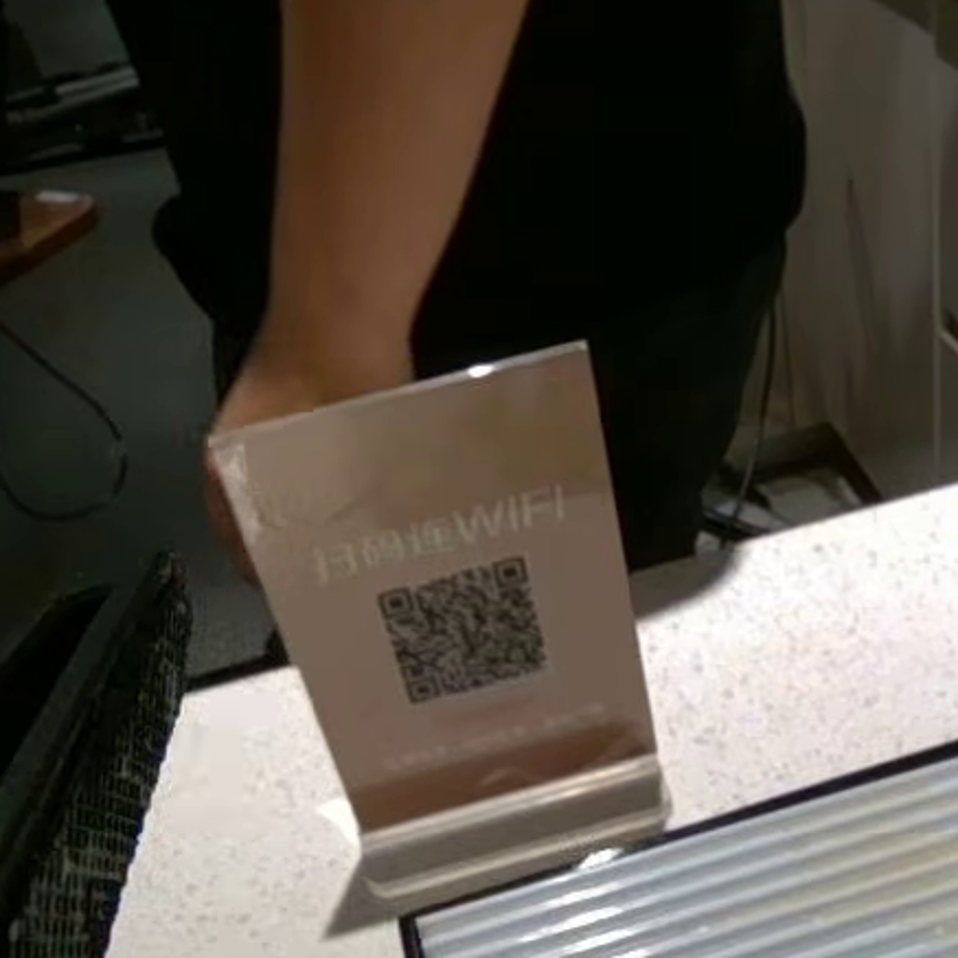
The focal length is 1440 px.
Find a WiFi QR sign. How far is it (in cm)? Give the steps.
Position in the image: (463, 621)
Endpoints: (394, 650), (536, 612)
Apparent size = sqrt((536 - 394)^2 + (650 - 612)^2) = 147 px
Physical size: about 4.3 cm
Distance from the camera = focal length * physical size / apparent size = 1440 * 4.3 / 147 = 42.1 cm
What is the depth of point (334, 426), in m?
0.376
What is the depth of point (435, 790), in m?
0.458
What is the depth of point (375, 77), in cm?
41.8
